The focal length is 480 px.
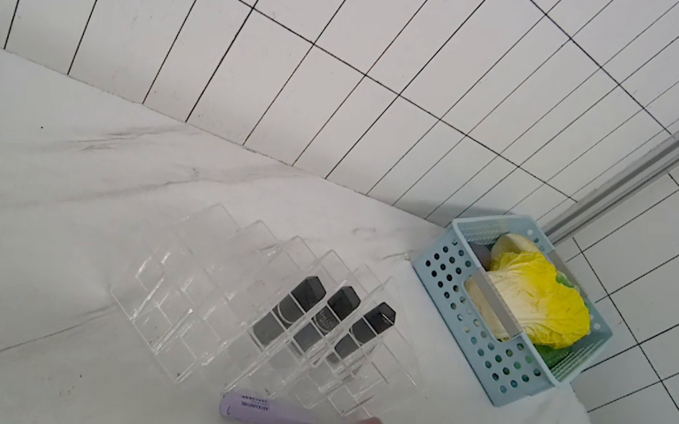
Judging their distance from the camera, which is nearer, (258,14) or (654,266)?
(258,14)

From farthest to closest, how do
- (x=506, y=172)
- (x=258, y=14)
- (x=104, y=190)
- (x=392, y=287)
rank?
(x=506, y=172) > (x=392, y=287) > (x=258, y=14) > (x=104, y=190)

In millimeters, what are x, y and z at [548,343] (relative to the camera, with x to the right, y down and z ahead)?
(269, 163, 677)

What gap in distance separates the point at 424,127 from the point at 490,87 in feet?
0.29

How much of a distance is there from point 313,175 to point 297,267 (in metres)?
0.16

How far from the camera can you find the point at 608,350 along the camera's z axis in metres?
0.81

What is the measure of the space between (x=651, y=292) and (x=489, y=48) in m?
0.46

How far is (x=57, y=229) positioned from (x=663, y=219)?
2.759ft

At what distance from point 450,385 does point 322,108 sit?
0.33 m

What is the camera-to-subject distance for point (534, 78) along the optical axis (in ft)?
2.10

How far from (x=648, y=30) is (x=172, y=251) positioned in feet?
1.99

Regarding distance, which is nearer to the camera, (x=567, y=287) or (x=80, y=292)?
(x=80, y=292)

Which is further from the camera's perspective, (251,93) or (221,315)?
(251,93)

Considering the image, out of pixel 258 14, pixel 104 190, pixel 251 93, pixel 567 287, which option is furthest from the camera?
pixel 567 287

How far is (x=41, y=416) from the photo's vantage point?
26.5 cm

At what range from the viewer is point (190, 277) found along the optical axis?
1.308 feet

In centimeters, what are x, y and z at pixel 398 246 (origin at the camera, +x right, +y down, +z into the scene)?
(7.8, 4.4, 67.7)

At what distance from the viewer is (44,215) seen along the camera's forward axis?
0.34 meters

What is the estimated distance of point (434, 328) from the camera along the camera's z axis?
617 mm

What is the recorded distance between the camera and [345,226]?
0.62 meters

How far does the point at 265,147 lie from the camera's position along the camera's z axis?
0.59 metres

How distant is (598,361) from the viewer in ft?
2.71

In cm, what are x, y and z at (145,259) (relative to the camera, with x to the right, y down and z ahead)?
(-15.7, 3.7, 37.6)
